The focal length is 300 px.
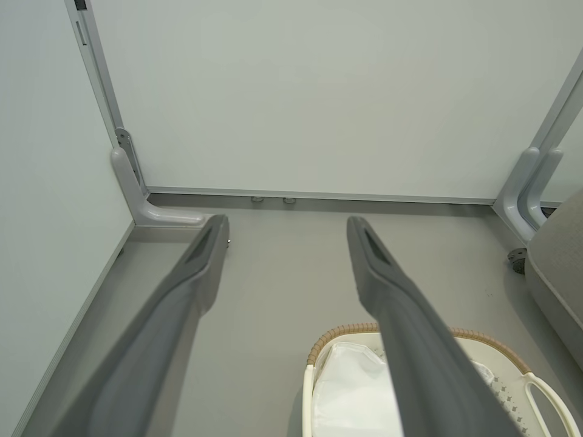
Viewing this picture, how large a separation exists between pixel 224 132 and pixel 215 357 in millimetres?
456

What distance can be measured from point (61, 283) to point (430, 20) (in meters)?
0.76

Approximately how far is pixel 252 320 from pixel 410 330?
547 millimetres

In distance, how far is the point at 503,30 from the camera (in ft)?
1.78

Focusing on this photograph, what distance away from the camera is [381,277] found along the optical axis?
8.1cm

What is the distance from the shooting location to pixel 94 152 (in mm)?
486

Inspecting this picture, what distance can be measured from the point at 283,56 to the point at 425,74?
28.6 centimetres

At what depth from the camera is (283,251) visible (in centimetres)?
71.4

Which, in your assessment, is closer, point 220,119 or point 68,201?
point 68,201

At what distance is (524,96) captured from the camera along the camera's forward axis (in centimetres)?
62.6

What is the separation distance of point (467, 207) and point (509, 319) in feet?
1.23

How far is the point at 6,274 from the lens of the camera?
327 millimetres

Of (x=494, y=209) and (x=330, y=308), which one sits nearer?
(x=330, y=308)

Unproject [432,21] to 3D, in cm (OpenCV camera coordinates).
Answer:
(25.8, -35.9, 52.9)

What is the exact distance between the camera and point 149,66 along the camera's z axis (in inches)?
21.78

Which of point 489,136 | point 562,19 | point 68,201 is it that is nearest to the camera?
point 68,201

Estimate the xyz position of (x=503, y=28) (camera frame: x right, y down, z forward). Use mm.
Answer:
(397, -356, 540)

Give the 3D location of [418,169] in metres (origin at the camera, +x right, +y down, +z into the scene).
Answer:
(0.312, -0.120, 0.735)

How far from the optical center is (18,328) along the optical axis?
0.35 metres

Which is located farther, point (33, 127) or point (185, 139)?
point (185, 139)

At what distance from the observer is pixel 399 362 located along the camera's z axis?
0.07m

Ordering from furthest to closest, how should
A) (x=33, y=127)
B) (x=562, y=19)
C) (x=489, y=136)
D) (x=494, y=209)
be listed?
(x=494, y=209)
(x=489, y=136)
(x=562, y=19)
(x=33, y=127)

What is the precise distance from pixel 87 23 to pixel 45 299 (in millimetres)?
474
